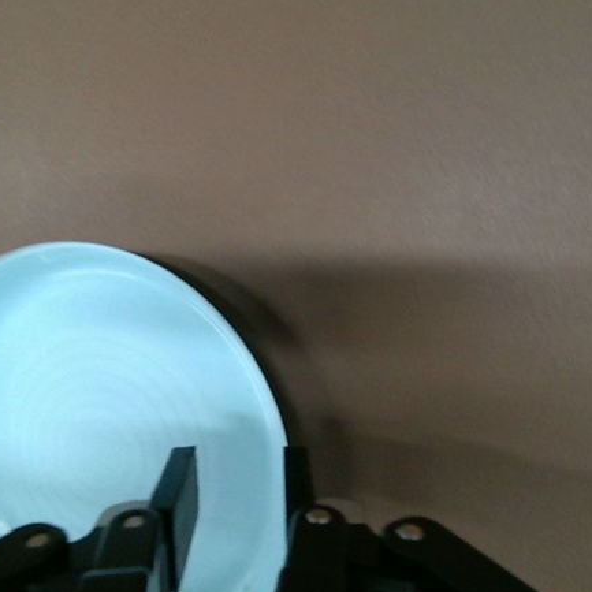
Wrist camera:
(1) left/right distance from the fingertips to the pale blue plate at (73, 362)
Roughly is fine.
Solution: left by 76 millimetres
(2) How far ahead of the fingertips, along the gripper's axis, is the pale blue plate at (73, 362)? Roughly is fine.
Solution: 72 millimetres
(3) To point directly at the pale blue plate at (73, 362), which way does the arm need to shift in the wrist camera view, upward or downward?
Solution: up
